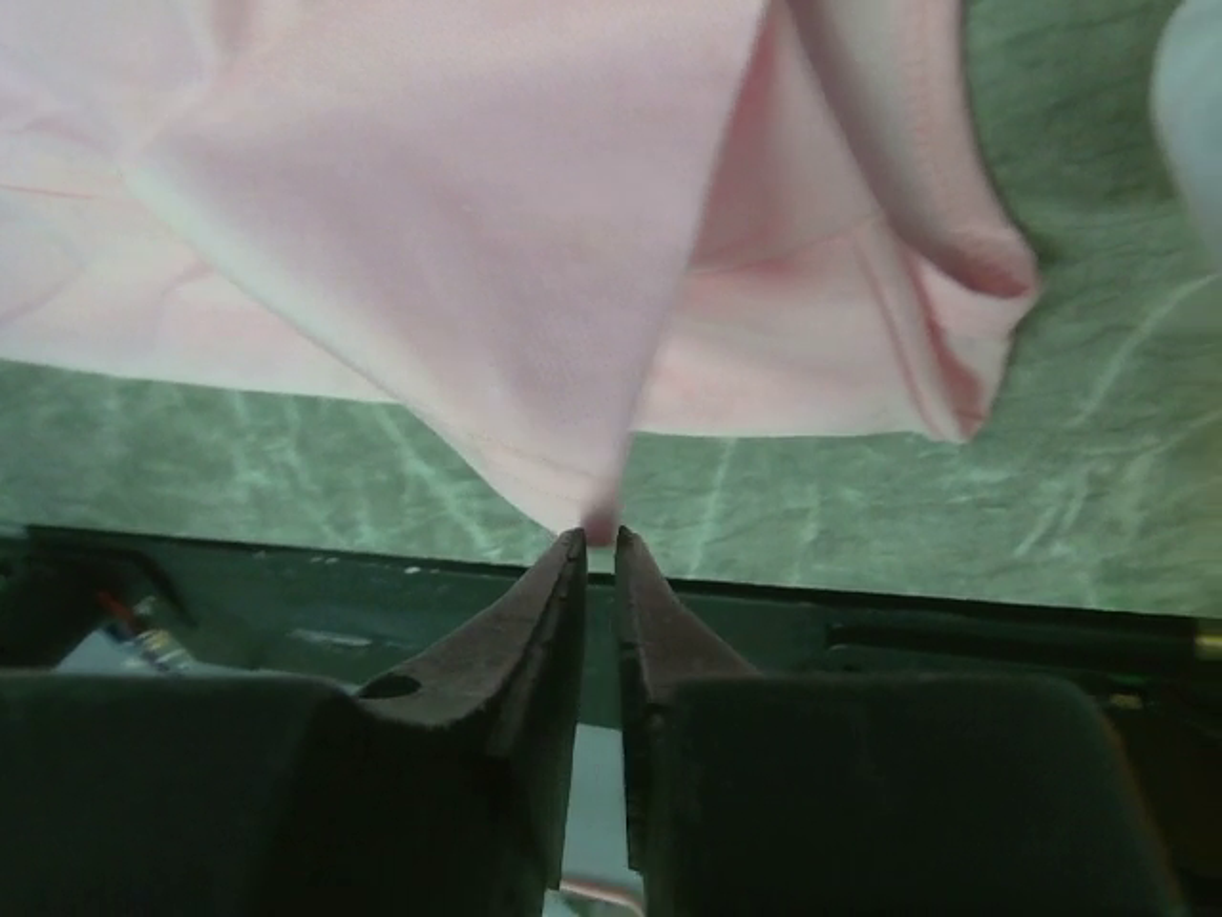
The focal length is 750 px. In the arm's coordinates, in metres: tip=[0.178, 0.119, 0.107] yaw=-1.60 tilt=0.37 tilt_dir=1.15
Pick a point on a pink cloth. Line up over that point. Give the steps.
Pink cloth: at (778, 153)
Spot straight below the gripper: (710, 333)
Gap right in the picture ≈ 0.012 m
Gap up in the picture ≈ 0.049 m
Picture right, in the arm's axes = (cos(yaw), sin(yaw)) = (cos(-1.60), sin(-1.60)) = (-0.029, -1.000)
Picture up, in the arm's axes = (-sin(yaw), cos(yaw)) = (1.000, -0.029)
Move = gap right * picture right + gap up * picture up = 0.012 * (-0.029, -1.000) + 0.049 * (1.000, -0.029) = (0.049, -0.013) m
New position = tip + move = (0.178, 0.119) + (0.049, -0.013) = (0.227, 0.106) m
Distance to move = sqrt(0.049^2 + (-0.013)^2) = 0.051 m
Lined up before moving (within 0.02 m)? 0.051 >= 0.02, so no
